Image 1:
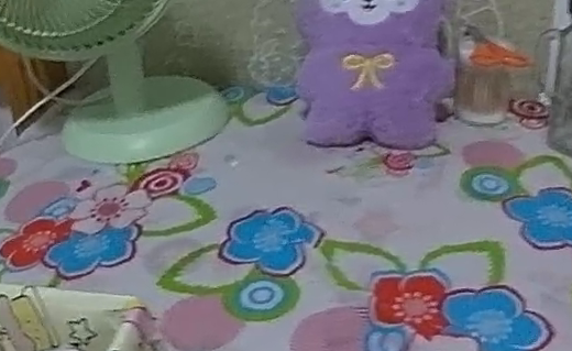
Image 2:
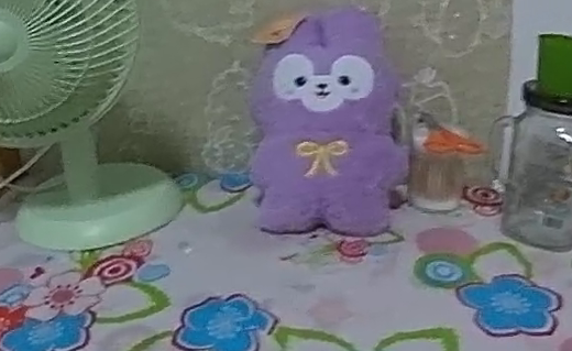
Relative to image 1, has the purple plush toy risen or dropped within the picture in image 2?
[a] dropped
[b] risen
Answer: [a] dropped
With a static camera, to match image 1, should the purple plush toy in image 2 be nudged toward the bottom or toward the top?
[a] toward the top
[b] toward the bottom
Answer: [a] toward the top
